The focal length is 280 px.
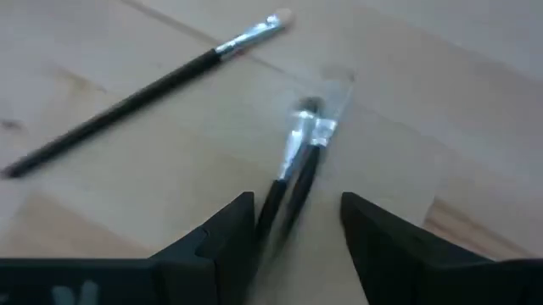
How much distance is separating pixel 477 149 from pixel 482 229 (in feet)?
0.104

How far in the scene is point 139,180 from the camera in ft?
0.380

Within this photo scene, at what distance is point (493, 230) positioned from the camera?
0.350 ft

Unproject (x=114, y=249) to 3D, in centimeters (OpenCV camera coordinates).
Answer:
(-6.5, 4.0, 11.3)

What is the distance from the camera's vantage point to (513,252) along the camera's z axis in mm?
105

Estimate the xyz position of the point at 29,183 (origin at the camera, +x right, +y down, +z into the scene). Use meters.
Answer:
(-0.106, 0.013, 0.118)

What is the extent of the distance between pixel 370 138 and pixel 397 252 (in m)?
0.057

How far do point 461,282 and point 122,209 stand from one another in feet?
0.384

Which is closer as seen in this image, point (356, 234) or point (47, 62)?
point (356, 234)

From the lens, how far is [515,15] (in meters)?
0.118

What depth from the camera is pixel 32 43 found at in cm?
12.7

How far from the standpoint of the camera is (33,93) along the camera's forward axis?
124 millimetres

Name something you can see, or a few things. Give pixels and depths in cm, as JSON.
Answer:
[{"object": "brushes", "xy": [306, 172], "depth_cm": 11.0}]

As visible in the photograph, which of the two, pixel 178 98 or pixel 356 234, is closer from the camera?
pixel 356 234

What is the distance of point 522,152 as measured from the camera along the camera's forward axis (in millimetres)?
110

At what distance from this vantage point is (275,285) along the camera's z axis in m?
0.108

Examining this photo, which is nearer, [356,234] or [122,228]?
[356,234]
